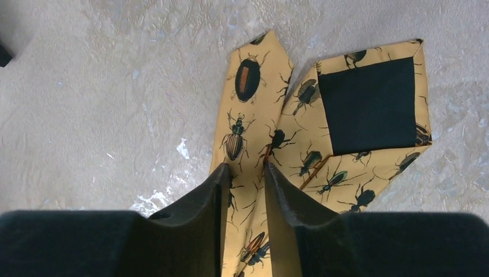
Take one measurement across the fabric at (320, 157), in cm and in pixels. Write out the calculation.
Physical span ≈ 11.2 cm
Opposite edges: (213, 151), (411, 163)
Span in pixels = √((411 - 213)² + (163 - 151)²) = 198 px
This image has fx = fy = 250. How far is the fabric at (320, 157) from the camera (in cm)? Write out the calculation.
Depth = focal length · physical span / span in pixels = 250 · 11.2 / 198 = 14.1 cm
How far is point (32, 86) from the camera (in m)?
0.151
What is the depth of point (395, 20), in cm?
12.7
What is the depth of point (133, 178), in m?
0.163
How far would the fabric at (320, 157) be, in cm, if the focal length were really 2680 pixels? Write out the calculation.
Depth = focal length · physical span / span in pixels = 2680 · 11.2 / 198 = 151.6 cm
